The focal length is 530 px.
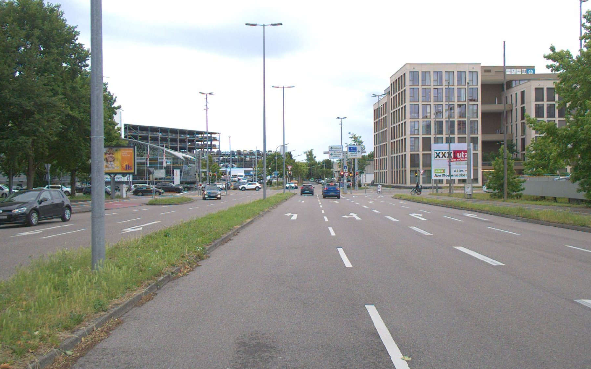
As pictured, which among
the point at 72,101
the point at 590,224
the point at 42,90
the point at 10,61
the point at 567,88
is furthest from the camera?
the point at 72,101

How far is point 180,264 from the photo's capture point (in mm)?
9166

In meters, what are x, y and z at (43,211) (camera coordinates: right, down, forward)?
(-10.34, 1.07, 21.89)

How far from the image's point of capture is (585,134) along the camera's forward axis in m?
26.7

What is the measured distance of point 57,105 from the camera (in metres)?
43.3

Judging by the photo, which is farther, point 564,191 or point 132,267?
point 564,191

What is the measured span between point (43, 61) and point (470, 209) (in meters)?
37.5

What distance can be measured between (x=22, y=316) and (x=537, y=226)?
18.2 metres

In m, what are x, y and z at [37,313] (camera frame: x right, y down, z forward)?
(-2.63, 1.25, 5.45)

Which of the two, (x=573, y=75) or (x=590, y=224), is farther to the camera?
(x=573, y=75)

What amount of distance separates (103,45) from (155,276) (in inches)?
132

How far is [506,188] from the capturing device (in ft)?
127

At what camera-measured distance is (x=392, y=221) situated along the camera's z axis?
70.2 feet

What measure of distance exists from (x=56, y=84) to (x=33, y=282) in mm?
50535

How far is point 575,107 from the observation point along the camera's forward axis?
2881 cm

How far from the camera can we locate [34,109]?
4197cm

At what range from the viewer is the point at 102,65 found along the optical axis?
7.91 metres

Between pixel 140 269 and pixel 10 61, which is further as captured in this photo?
pixel 10 61

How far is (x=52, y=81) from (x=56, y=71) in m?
0.99

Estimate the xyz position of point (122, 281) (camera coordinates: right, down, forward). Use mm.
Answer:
(-2146, 1146, 6601)

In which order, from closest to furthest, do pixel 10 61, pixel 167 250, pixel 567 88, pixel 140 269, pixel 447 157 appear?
1. pixel 140 269
2. pixel 167 250
3. pixel 567 88
4. pixel 10 61
5. pixel 447 157

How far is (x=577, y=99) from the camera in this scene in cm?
2700

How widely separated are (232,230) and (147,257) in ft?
23.7
